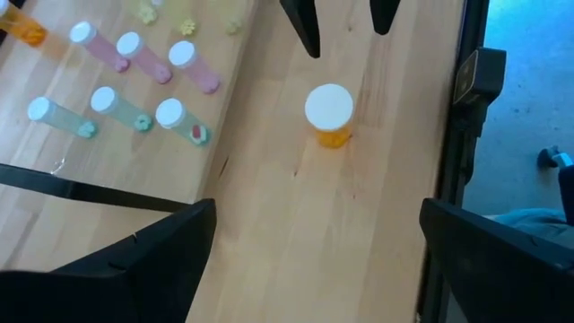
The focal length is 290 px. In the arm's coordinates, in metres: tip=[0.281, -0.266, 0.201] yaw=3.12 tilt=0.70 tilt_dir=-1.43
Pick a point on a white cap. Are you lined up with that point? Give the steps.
White cap: pixel (329, 99)
Going straight down, the gripper lands at: (327, 247)
Error right in the image ≈ 0.009 m
Error up in the image ≈ 0.130 m
Image right, in the arm's axes = (cos(yaw), sin(yaw)) = (cos(3.12), sin(3.12)) = (-1.000, 0.022)
Image up, in the arm's axes = (-sin(yaw), cos(yaw)) = (-0.022, -1.000)
Move = error right * image right + error up * image up = 0.009 * (-1.000, 0.022) + 0.130 * (-0.022, -1.000) = (-0.012, -0.130) m
Target = tip + move = (0.281, -0.266) + (-0.012, -0.130) = (0.269, -0.396) m
Distance to move = sqrt((-0.012)^2 + (-0.130)^2) = 0.131 m
Lined up (within 0.02 m)? 0.131 >= 0.02, so no
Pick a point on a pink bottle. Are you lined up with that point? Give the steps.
Pink bottle: pixel (132, 48)
Going straight down, the gripper lands at: (327, 247)
Error right in the image ≈ -0.185 m
Error up in the image ≈ 0.189 m
Image right, in the arm's axes = (cos(yaw), sin(yaw)) = (cos(3.12), sin(3.12)) = (-1.000, 0.022)
Image up, in the arm's axes = (-sin(yaw), cos(yaw)) = (-0.022, -1.000)
Move = error right * image right + error up * image up = -0.185 * (-1.000, 0.022) + 0.189 * (-0.022, -1.000) = (0.181, -0.193) m
Target = tip + move = (0.281, -0.266) + (0.181, -0.193) = (0.462, -0.459) m
Distance to move = sqrt(0.181^2 + (-0.193)^2) = 0.265 m
Lined up (within 0.02 m)? 0.265 >= 0.02, so no
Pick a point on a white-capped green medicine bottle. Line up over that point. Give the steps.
White-capped green medicine bottle: pixel (47, 112)
Going straight down, the gripper lands at: (327, 247)
Error right in the image ≈ -0.274 m
Error up in the image ≈ 0.128 m
Image right, in the arm's axes = (cos(yaw), sin(yaw)) = (cos(3.12), sin(3.12)) = (-1.000, 0.022)
Image up, in the arm's axes = (-sin(yaw), cos(yaw)) = (-0.022, -1.000)
Move = error right * image right + error up * image up = -0.274 * (-1.000, 0.022) + 0.128 * (-0.022, -1.000) = (0.271, -0.134) m
Target = tip + move = (0.281, -0.266) + (0.271, -0.134) = (0.552, -0.400) m
Distance to move = sqrt(0.271^2 + (-0.134)^2) = 0.302 m
Lined up before the move (within 0.02 m)? 0.302 >= 0.02, so no
